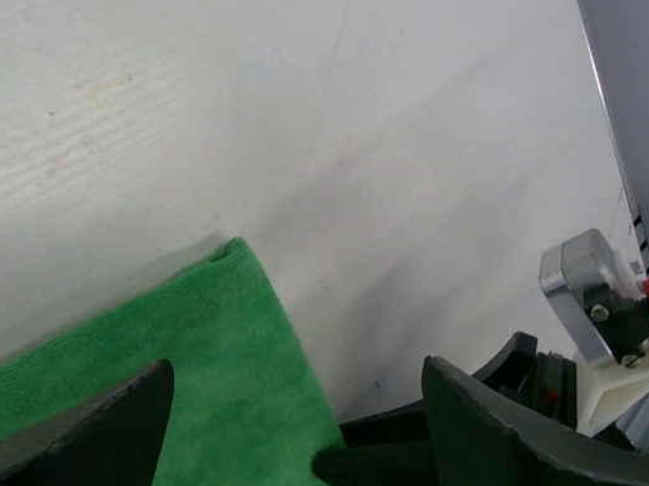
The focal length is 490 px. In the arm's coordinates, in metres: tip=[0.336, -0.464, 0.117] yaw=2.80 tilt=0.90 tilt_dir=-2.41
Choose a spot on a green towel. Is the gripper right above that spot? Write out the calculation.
Green towel: at (251, 418)
Where the gripper would land: (209, 323)
Gap right in the picture ≈ 0.022 m
Gap up in the picture ≈ -0.050 m
Picture right, in the arm's axes = (cos(yaw), sin(yaw)) = (cos(2.80), sin(2.80)) = (-0.942, 0.335)
Picture up, in the arm's axes = (-sin(yaw), cos(yaw)) = (-0.335, -0.942)
Move = gap right * picture right + gap up * picture up = 0.022 * (-0.942, 0.335) + (-0.050) * (-0.335, -0.942) = (-0.004, 0.054) m
Goal = tip + move = (0.336, -0.464) + (-0.004, 0.054) = (0.332, -0.410) m
Distance to move = sqrt((-0.004)^2 + 0.054^2) = 0.054 m
Lined up (within 0.02 m)? 0.054 >= 0.02, so no
